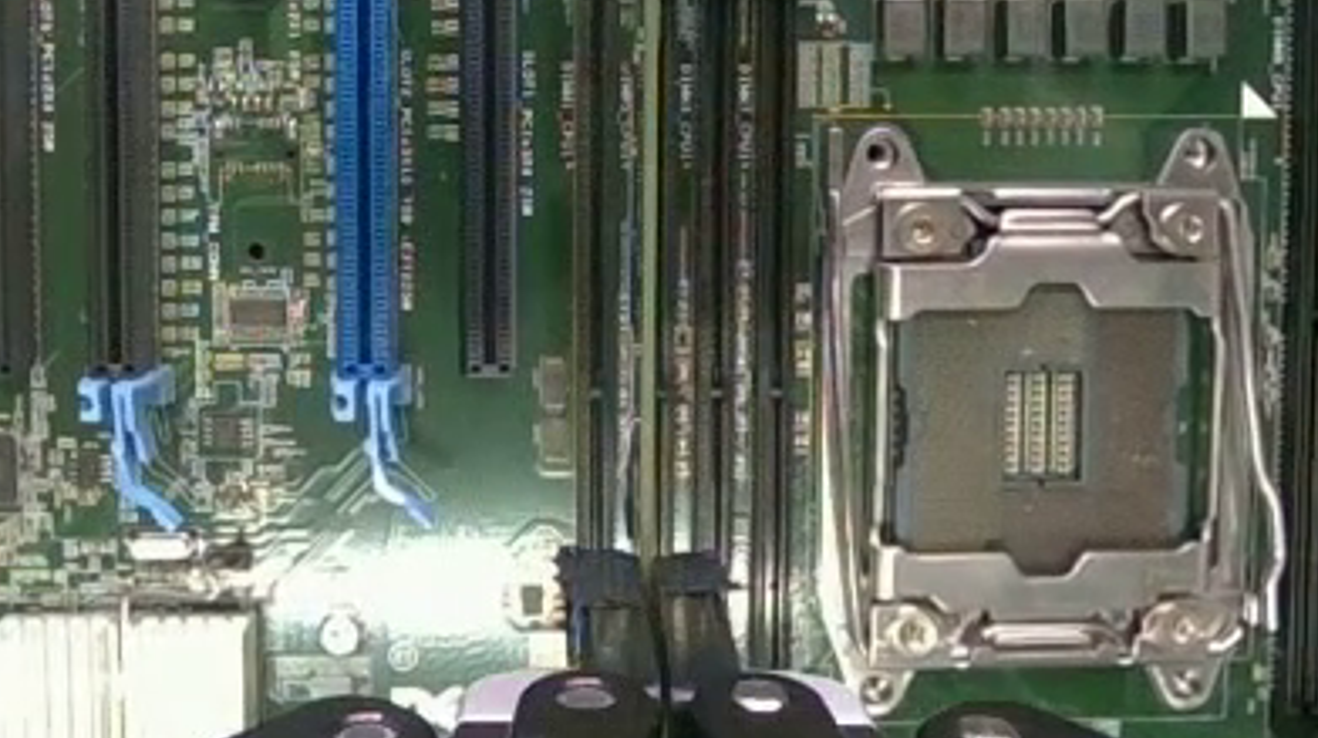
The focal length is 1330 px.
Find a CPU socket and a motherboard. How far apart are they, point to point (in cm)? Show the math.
CPU socket: at (1046, 490), depth ≈ 23.1 cm
Motherboard: at (844, 92), depth ≈ 22.9 cm
Offset across the image ≈ 7.8 cm
Depth offset = 23.1 - 22.9 = 0.2 cm
Distance = √(offset across the image² + depth offset²) = √(7.8² + 0.2²) = 7.8 cm
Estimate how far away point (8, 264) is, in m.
0.223
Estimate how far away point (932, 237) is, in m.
0.226
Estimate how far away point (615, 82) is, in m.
0.226
